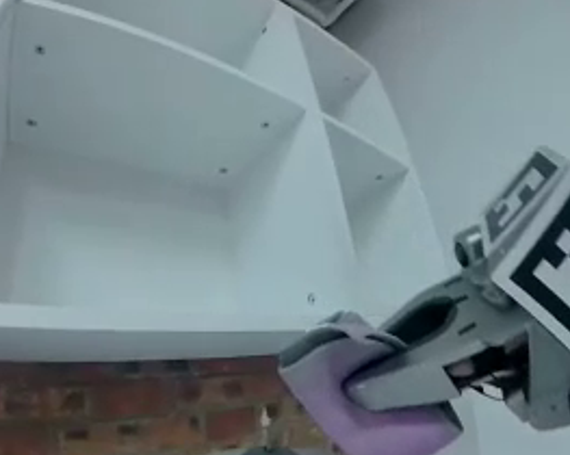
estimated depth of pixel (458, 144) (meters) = 0.936
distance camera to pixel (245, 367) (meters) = 0.592
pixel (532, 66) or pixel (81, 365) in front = pixel (81, 365)
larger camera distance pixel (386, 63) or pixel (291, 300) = pixel (386, 63)
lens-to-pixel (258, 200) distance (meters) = 0.550
